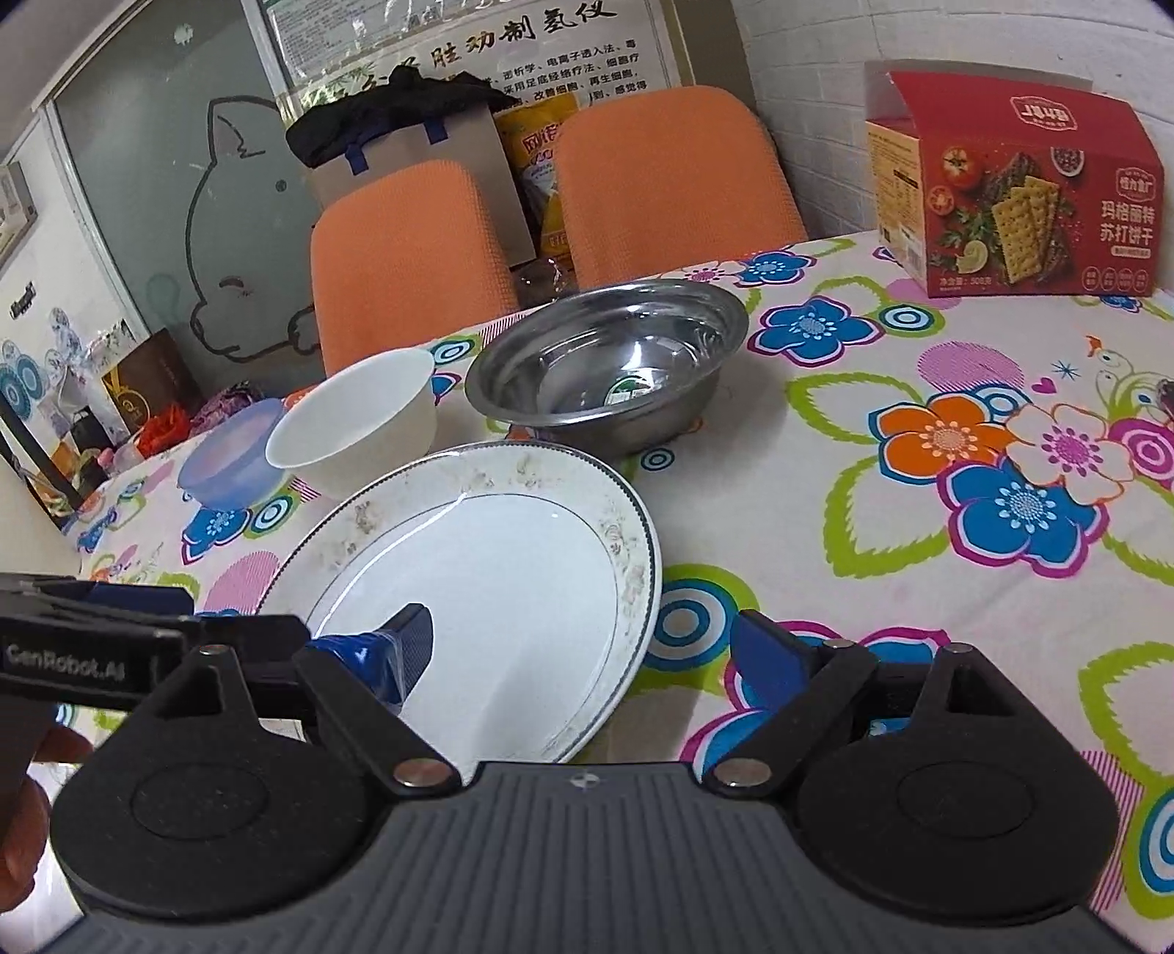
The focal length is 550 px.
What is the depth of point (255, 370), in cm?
146.5
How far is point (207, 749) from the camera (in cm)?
5.0
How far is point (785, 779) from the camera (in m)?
0.055
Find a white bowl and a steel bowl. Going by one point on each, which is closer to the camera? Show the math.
White bowl: pixel (389, 422), depth ≈ 26.2 cm
Steel bowl: pixel (605, 372), depth ≈ 30.1 cm
Comparison: 26.2 < 30.1
Closer: white bowl
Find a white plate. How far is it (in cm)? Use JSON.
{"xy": [527, 548], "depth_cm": 22.8}
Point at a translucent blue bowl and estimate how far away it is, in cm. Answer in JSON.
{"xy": [226, 472], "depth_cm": 30.1}
